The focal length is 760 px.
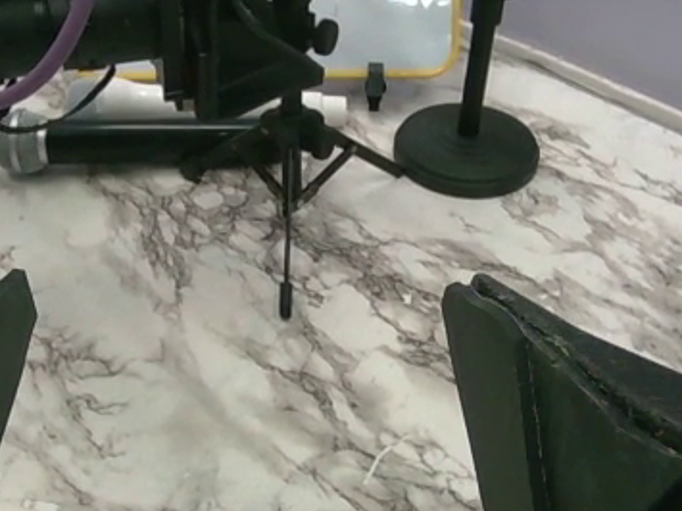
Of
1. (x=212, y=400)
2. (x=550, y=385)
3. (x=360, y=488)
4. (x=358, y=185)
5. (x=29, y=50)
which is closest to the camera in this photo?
(x=550, y=385)

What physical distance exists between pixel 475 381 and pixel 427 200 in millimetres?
437

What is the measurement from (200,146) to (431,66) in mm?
206

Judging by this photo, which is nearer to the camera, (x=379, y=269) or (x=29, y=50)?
(x=29, y=50)

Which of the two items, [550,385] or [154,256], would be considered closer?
[550,385]

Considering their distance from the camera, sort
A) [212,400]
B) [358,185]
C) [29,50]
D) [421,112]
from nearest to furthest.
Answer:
1. [29,50]
2. [212,400]
3. [358,185]
4. [421,112]

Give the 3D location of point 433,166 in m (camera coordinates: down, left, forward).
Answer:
(-0.068, -0.068, 0.572)

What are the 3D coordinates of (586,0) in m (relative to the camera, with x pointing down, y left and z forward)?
(-0.231, -0.222, 0.686)

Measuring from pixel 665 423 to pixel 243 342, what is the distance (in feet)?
1.291

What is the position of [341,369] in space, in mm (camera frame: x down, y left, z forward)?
(66, 1, 448)

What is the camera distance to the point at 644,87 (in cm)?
68.6

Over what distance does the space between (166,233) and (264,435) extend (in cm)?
18.4

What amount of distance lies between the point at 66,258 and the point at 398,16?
338mm

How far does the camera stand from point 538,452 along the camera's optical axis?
0.350 ft

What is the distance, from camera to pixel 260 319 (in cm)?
47.4

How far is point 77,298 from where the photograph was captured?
0.482 meters

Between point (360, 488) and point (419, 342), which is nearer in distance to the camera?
point (360, 488)

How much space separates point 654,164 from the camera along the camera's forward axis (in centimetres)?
60.5

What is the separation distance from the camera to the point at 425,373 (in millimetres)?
448

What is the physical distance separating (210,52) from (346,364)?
19.5 centimetres

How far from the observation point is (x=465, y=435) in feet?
1.372

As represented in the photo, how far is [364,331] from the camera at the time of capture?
0.470 metres

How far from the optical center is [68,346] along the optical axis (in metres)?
0.453
